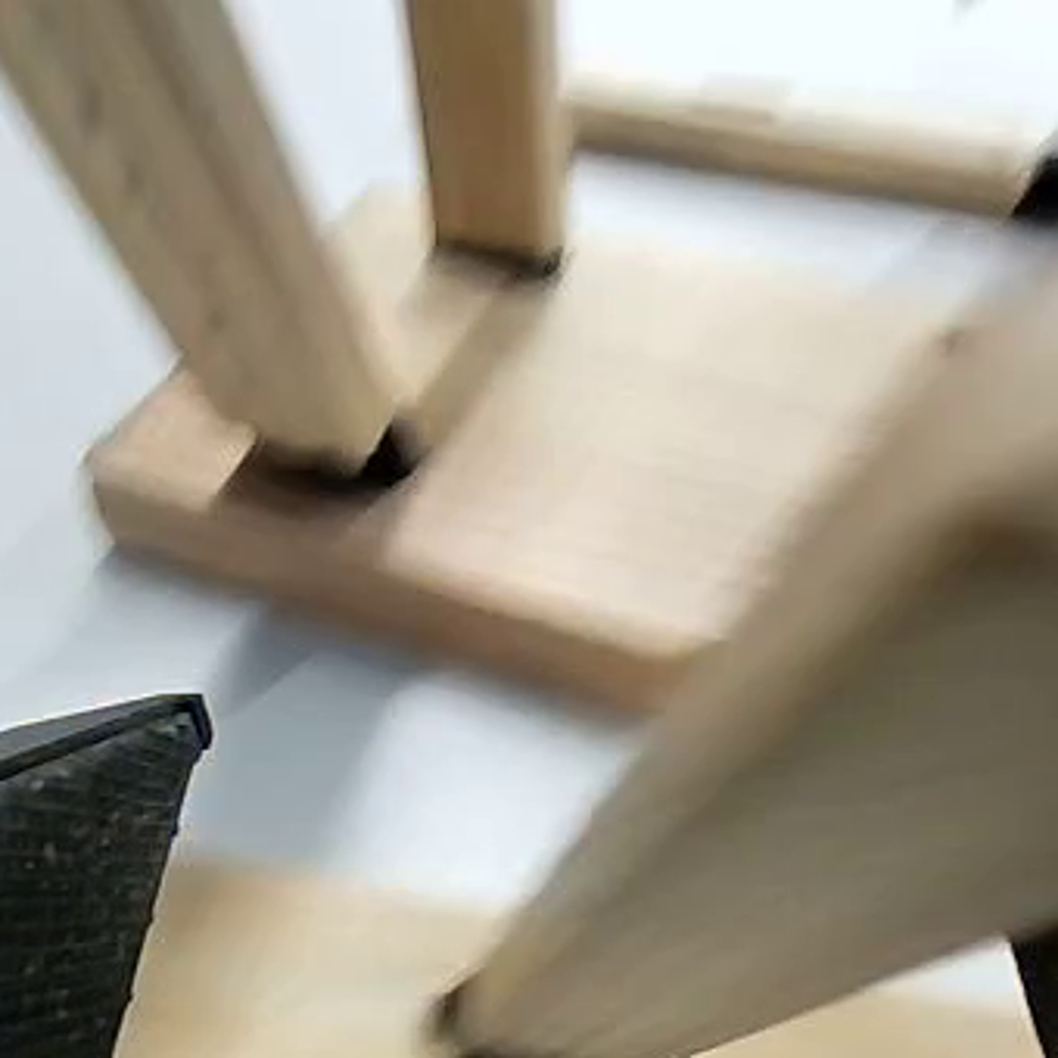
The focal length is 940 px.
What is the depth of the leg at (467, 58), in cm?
22.8
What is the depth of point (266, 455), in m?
0.213
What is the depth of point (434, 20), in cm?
22.6
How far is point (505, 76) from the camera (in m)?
0.231
